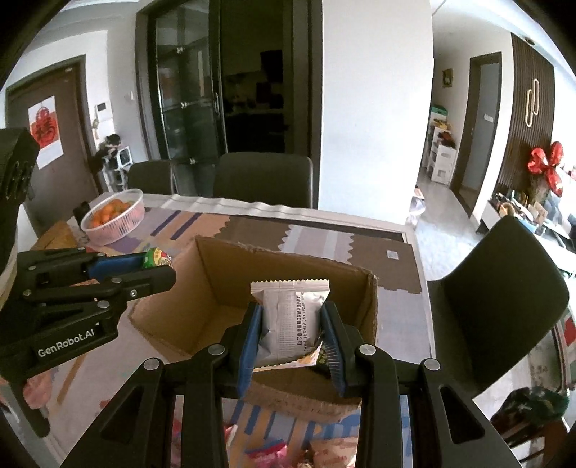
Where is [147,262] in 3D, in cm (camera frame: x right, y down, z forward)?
(-10.6, 1.1, 13.8)

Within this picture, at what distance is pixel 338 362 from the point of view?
7.4 centimetres

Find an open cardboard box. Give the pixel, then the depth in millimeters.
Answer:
(230,274), 297 millimeters

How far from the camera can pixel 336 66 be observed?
858mm

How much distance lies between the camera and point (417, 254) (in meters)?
0.465

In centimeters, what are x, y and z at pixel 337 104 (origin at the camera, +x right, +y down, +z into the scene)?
(24.7, -77.9, 100.2)

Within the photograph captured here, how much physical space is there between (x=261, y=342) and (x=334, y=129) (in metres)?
1.250

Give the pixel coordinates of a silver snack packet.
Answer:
[290, 317]

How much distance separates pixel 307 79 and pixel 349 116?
0.366m

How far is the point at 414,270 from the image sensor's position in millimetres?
426

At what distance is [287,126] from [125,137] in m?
1.600

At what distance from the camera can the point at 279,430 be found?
211mm

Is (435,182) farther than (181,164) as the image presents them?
Yes

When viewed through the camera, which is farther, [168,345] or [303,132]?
[303,132]

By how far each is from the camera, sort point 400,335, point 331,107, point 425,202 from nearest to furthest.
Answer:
1. point 400,335
2. point 331,107
3. point 425,202

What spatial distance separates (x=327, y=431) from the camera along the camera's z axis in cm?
20.9

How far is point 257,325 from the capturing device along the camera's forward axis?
9.8cm

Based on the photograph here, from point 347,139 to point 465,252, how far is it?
4.852ft

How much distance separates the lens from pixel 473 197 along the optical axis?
224.6cm
